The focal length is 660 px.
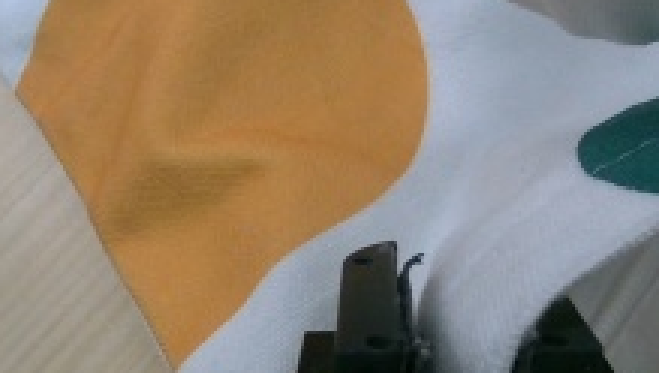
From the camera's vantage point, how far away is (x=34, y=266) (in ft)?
0.685

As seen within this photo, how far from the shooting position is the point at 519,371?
3.01 inches

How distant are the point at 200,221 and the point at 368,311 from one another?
10.4cm

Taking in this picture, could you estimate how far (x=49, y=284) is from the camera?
20.2cm

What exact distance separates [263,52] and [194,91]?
2.4 cm

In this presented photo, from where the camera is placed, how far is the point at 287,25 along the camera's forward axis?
20.6cm

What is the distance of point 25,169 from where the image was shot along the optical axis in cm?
23.8

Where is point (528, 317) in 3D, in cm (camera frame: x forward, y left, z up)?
(7.9, -2.5, -1.6)

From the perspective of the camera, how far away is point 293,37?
205mm

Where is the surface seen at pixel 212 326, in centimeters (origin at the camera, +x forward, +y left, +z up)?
(16.1, 2.8, -3.5)

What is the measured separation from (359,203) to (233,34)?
0.072 m

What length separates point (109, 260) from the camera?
19.9 centimetres

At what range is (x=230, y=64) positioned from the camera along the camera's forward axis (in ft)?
0.667

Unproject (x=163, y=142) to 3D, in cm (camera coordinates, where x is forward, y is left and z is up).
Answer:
(19.2, 4.6, 1.2)

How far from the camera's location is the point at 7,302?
204mm
